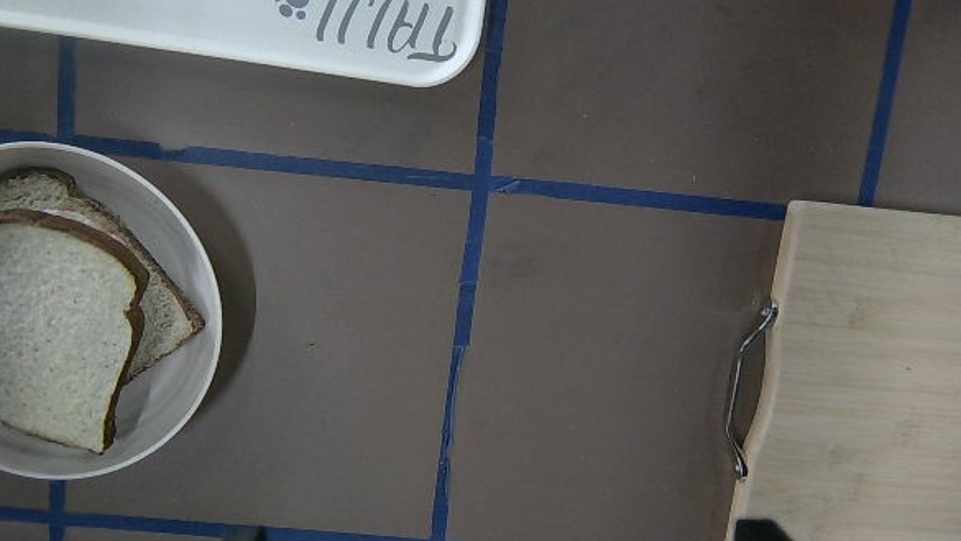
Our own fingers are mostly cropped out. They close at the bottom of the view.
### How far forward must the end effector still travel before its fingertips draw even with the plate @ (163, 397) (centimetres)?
Approx. 30.5 cm

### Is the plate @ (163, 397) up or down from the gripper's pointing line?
Down

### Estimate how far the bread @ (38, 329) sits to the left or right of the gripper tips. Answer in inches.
9.4 in left

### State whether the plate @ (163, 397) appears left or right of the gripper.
Left

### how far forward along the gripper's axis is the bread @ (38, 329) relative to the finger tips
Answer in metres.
Approx. 0.273 m

